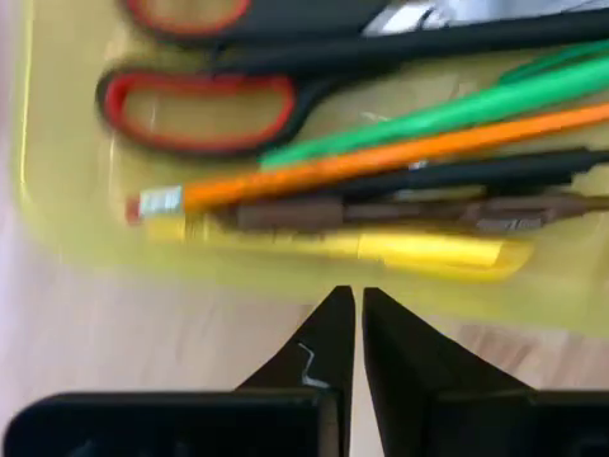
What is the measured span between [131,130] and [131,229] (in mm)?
37

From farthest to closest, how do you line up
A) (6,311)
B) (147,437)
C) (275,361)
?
(6,311)
(275,361)
(147,437)

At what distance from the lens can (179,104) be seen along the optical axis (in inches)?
6.05

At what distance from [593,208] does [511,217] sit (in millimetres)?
34

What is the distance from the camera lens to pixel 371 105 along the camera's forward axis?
5.85 inches

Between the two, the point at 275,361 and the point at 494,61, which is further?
the point at 494,61

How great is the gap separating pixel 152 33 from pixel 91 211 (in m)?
0.070

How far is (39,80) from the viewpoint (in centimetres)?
15.5

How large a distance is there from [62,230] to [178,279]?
4.8 centimetres

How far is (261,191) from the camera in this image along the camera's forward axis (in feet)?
0.456

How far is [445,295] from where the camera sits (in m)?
0.155

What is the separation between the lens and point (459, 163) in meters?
0.136

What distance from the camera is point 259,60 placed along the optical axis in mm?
145

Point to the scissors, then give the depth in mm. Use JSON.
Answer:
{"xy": [240, 94], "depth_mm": 152}

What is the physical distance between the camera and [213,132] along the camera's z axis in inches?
6.06

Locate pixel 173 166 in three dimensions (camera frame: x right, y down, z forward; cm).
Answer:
(-4.9, -2.3, 15.6)

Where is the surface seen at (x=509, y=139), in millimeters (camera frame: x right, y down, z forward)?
(70, -30, 137)

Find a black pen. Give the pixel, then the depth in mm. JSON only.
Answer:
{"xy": [484, 172], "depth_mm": 134}

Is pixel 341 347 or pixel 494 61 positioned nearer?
pixel 341 347
